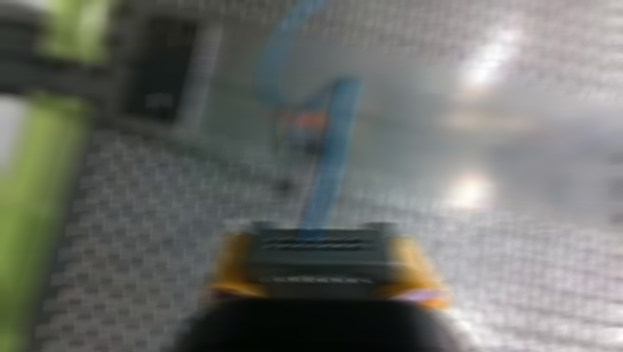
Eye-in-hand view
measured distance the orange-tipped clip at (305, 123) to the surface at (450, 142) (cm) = 14
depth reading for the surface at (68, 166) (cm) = 38
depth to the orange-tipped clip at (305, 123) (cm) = 41
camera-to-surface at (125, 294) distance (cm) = 37
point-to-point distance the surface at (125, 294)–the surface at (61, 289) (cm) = 5
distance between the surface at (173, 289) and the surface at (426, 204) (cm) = 23
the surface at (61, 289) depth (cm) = 36
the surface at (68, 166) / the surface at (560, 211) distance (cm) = 44
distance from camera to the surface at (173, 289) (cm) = 37
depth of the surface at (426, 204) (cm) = 40
